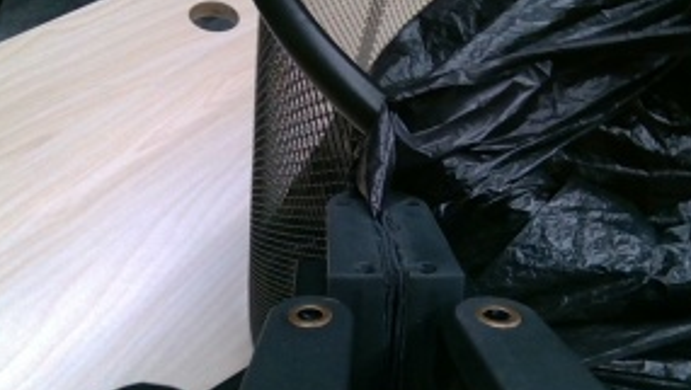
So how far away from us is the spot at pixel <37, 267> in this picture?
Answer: ~34.0 cm
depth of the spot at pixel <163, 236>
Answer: ~37.6 cm
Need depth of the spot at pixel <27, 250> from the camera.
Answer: ~34.6 cm
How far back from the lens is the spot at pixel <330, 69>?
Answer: ~12.2 cm
